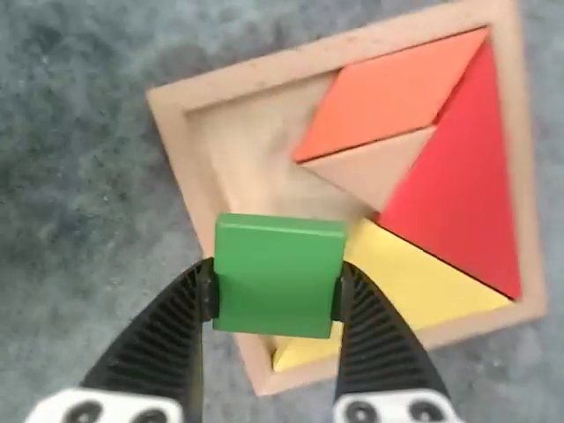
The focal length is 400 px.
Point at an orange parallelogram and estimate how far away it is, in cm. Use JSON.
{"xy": [388, 92], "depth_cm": 13.2}
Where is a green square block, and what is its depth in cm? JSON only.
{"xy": [278, 274], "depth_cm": 11.8}
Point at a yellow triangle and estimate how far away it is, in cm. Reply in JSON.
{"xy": [406, 281], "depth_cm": 15.4}
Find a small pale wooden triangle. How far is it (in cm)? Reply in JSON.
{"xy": [370, 167], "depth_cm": 13.9}
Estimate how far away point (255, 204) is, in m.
0.146
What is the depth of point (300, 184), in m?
0.147
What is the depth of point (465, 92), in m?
0.135
